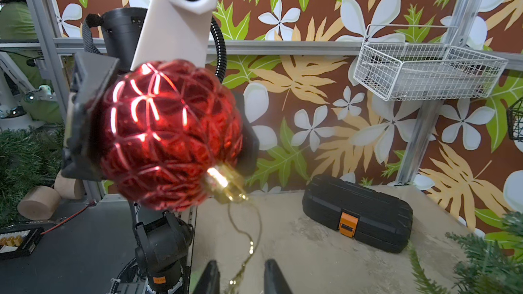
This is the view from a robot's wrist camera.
Where does the cap at pixel (226, 183) sit laterally compared with the fingertips?
Answer:
Left by 0.5cm.
For pointing straight at the cap at pixel (226, 183), is the needed shift up or down in the camera frame?
(A) down (B) up
Answer:
(B) up
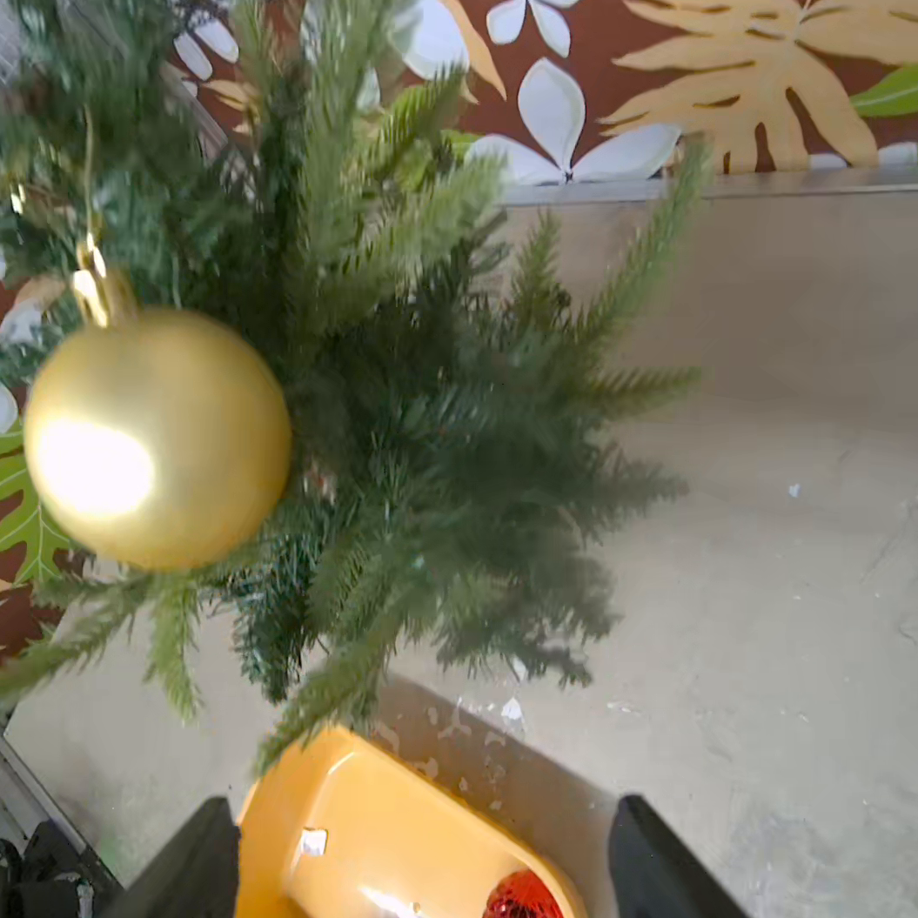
Where does the shiny gold ornament sit laterally compared with the fingertips?
(A) left by 5.5cm (B) right by 5.5cm
Answer:
(A) left by 5.5cm
For pointing straight at the shiny gold ornament, is the needed shift up or down in the camera frame?
(A) up (B) down
Answer:
(A) up
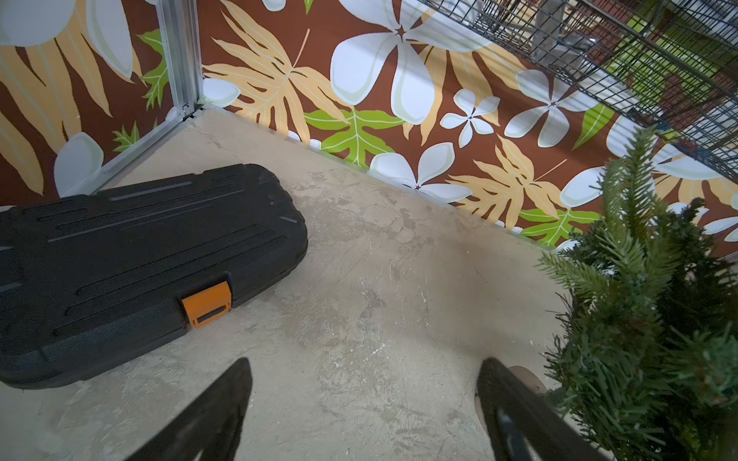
Where does the orange latch sit laterally compared with the fingertips?
(A) left by 14.4cm (B) right by 14.4cm
Answer:
(A) left by 14.4cm
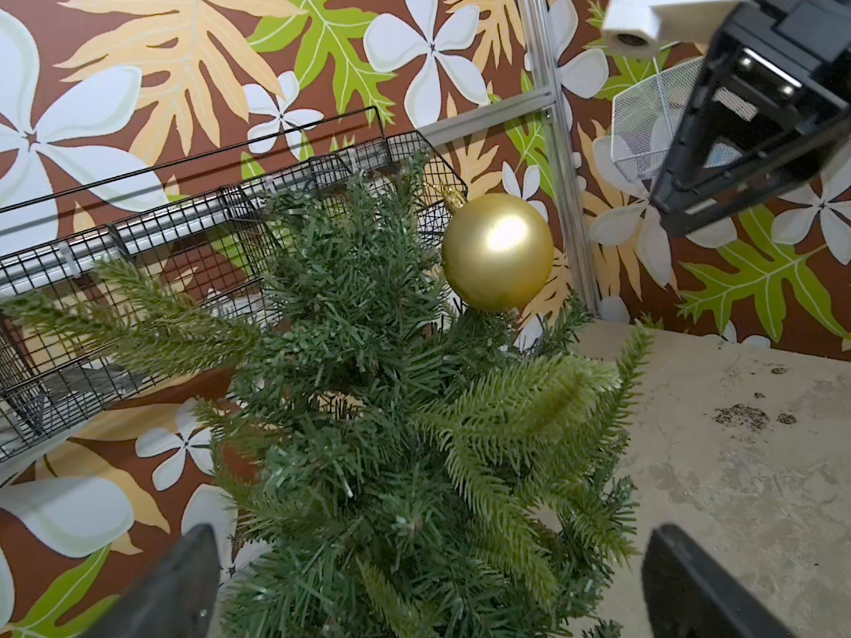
Where does the shiny gold ornament sit laterally compared with the fingertips?
(A) right by 3.0cm (B) left by 3.0cm
Answer:
(A) right by 3.0cm
